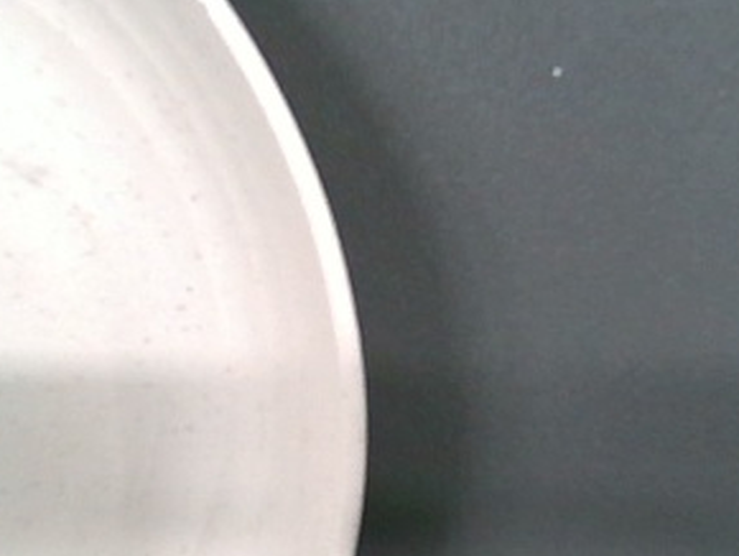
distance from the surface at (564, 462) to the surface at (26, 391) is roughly 9.2 cm
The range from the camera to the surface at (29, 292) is 16.9 cm.
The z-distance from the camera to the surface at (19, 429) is 17.3 cm.
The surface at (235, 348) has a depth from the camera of 16.2 cm.
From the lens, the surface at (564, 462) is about 16.6 cm away.
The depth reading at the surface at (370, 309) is 16.7 cm.
